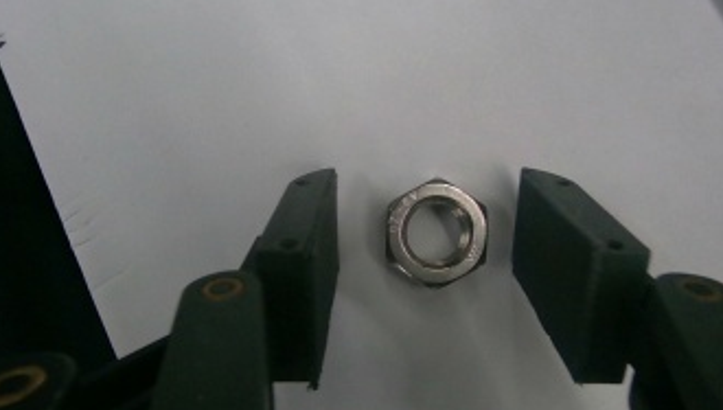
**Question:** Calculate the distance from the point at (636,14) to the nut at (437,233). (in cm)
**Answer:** 7.1

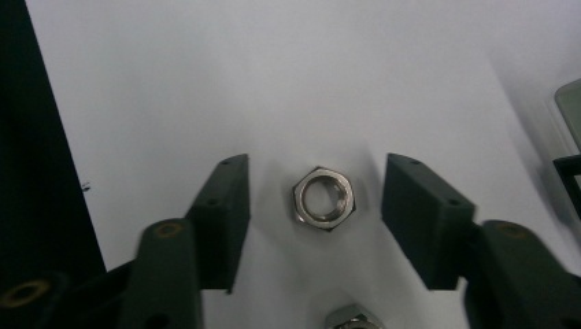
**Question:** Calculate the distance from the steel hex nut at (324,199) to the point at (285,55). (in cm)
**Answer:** 5.9

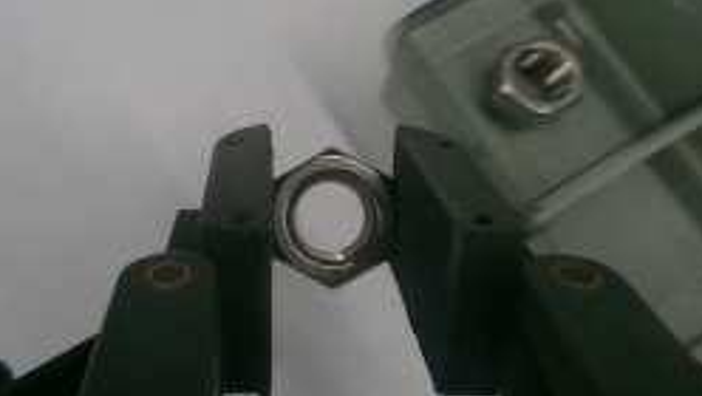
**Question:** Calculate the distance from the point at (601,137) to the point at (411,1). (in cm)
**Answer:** 6.4

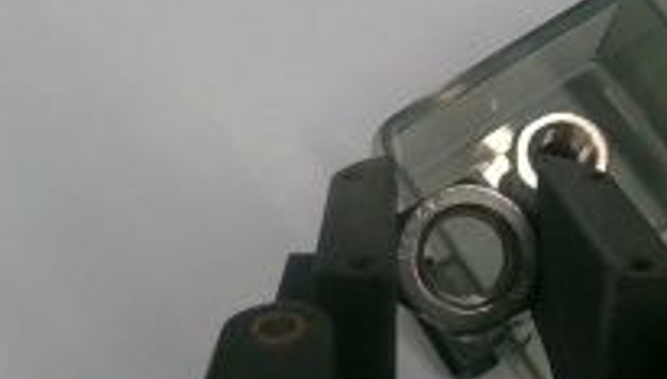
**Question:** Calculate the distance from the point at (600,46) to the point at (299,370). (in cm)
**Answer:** 13.8

